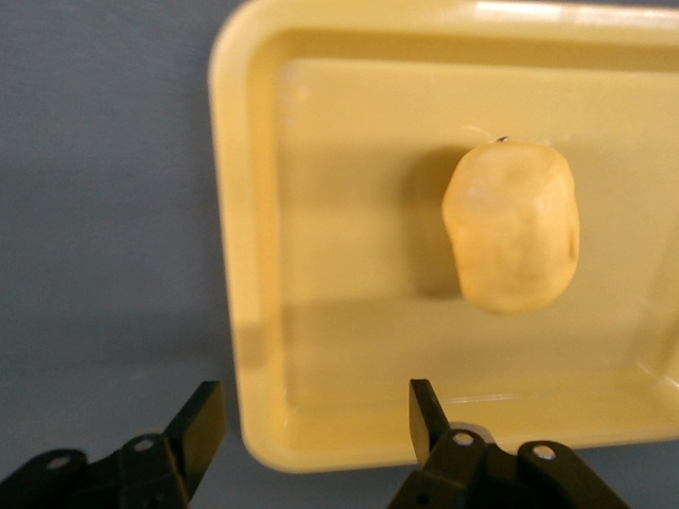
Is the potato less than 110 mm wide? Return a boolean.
true
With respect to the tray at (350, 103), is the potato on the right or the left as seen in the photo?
right
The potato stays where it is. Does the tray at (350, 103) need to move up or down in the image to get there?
down
